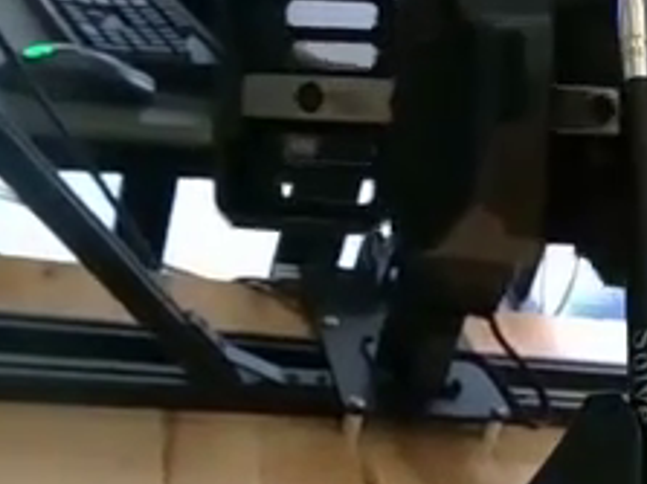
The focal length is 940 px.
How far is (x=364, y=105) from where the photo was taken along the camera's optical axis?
194 millimetres

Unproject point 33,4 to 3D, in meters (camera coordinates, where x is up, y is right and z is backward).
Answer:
(0.254, -0.297, -1.126)

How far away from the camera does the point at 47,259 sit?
793mm

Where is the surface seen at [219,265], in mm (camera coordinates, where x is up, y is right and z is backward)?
(-20, -82, -847)

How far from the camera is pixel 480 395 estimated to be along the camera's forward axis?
69.7 cm

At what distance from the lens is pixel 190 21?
3.683 ft

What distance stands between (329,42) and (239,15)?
20mm

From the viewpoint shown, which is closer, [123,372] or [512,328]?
[123,372]

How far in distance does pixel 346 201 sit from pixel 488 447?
0.50 m

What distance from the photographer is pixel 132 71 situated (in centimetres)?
95.1

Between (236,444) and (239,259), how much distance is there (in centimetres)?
26.4

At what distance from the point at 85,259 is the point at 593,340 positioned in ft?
1.50

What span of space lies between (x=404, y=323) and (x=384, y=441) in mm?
84

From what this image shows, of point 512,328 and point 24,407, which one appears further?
point 512,328

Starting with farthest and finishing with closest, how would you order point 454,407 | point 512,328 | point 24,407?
point 512,328
point 454,407
point 24,407

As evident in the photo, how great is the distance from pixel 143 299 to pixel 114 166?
33.4cm

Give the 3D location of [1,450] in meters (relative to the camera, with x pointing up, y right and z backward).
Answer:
(-0.118, -0.173, -0.586)

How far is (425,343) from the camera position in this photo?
2.209ft

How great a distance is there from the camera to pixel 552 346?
2.688 feet

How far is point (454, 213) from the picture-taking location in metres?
0.17

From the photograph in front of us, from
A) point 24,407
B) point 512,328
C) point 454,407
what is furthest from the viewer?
point 512,328

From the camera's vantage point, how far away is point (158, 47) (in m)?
1.02
